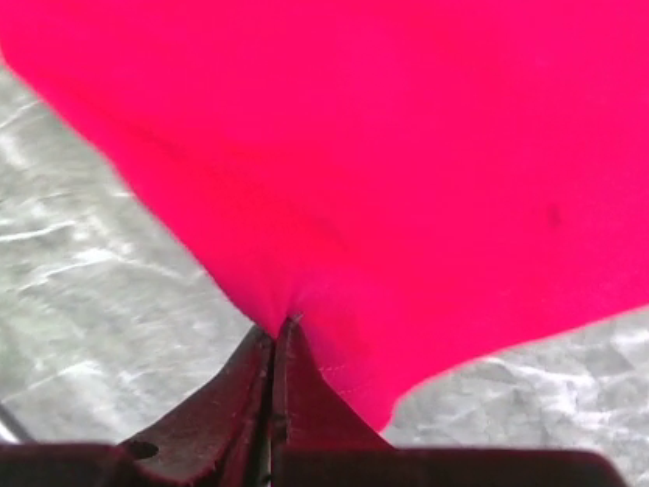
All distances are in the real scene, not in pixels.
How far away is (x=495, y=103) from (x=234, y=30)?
0.07 meters

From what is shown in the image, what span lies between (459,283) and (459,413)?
0.07 m

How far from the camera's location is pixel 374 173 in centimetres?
17.7

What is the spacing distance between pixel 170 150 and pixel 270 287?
0.05 meters

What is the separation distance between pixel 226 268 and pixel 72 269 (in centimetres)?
4.9

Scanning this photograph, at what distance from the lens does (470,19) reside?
158mm

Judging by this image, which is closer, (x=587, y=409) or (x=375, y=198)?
(x=375, y=198)

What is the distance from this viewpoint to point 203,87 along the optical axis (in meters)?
0.16

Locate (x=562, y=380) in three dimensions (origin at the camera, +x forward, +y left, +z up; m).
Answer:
(0.233, -0.090, -0.052)

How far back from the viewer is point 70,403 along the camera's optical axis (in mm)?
214

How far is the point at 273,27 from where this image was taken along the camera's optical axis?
6.04 inches

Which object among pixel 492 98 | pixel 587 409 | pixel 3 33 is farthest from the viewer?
pixel 587 409

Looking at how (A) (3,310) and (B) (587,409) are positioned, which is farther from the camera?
(B) (587,409)

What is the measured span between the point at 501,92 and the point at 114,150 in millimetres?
106

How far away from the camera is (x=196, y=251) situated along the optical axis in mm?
184

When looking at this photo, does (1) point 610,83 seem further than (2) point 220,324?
No

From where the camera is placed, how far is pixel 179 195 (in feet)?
0.56

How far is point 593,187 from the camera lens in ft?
0.62

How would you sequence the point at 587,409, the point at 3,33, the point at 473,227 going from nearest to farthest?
the point at 3,33
the point at 473,227
the point at 587,409

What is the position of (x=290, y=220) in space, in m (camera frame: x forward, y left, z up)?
(0.176, 0.010, 0.007)

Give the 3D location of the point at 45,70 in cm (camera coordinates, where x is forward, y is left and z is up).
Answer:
(15.2, 7.0, 4.4)

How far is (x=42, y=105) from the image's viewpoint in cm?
15.8

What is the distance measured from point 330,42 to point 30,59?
7.6cm
